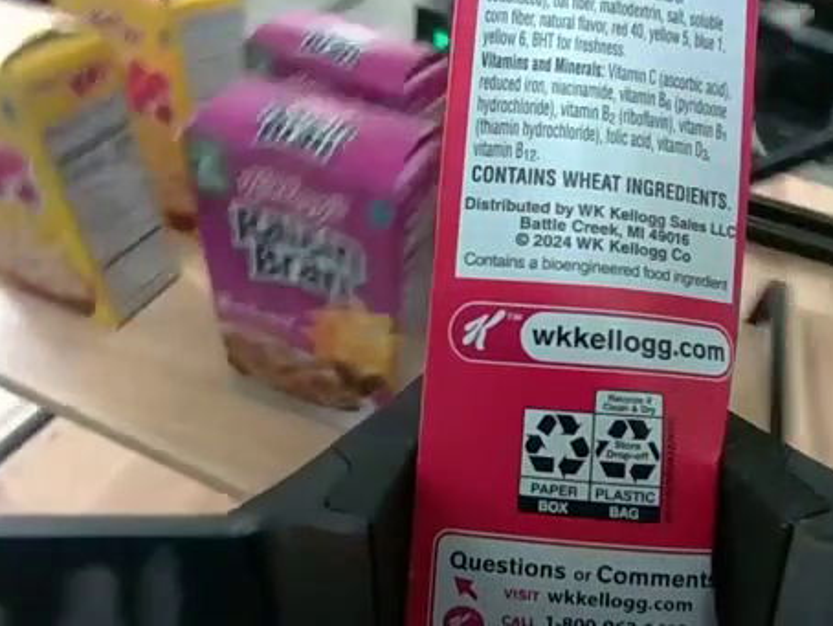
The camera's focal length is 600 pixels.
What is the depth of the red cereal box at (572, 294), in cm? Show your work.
Physical span ≈ 3.7 cm
Opposite edges: (436, 284), (738, 308)
Span in pixels = √((738 − 436)² + (308 − 284)²) = 303 px
Distance from the camera = focal length × physical span / span in pixels = 600 × 3.7 / 303 = 7.3 cm
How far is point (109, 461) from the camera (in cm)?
38.8
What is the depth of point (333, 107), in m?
0.192
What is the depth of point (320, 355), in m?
0.223
